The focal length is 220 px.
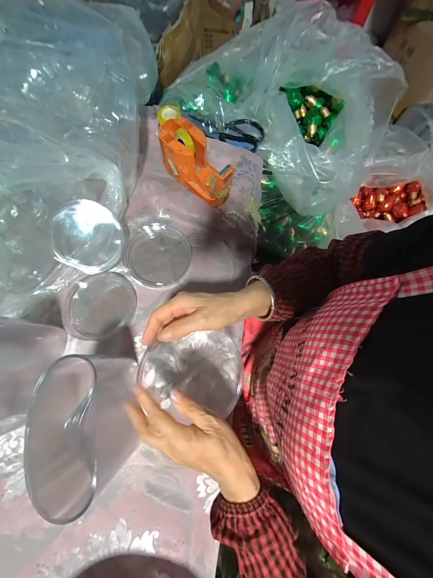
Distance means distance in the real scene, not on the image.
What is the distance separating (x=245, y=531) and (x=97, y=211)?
19.26 inches

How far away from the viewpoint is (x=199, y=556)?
0.330 meters

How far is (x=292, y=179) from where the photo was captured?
0.537 m

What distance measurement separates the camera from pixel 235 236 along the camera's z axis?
45.7 centimetres

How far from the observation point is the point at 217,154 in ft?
1.662

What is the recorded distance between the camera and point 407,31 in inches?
49.68

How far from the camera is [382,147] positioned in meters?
0.924

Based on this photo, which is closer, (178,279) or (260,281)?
(260,281)

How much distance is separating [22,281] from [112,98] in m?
0.375

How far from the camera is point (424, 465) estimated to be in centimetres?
13.8

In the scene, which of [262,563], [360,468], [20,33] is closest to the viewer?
[360,468]

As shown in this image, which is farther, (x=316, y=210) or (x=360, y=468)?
(x=316, y=210)

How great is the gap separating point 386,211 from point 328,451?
3.639ft

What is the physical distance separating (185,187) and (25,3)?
23.20 inches

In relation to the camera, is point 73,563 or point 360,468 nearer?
point 360,468

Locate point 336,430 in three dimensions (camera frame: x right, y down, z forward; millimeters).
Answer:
(100, 118, 187)

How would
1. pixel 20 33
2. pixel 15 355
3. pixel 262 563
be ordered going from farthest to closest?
pixel 20 33, pixel 15 355, pixel 262 563

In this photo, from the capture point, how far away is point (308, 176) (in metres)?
0.528

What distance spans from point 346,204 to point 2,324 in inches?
39.81

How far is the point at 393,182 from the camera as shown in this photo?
0.927 metres

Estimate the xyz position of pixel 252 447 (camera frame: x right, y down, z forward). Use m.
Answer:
(0.065, 0.286, 0.406)

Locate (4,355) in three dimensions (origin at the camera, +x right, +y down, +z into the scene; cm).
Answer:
(-29.1, 9.1, 30.8)

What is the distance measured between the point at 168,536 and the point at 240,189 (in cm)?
60.3
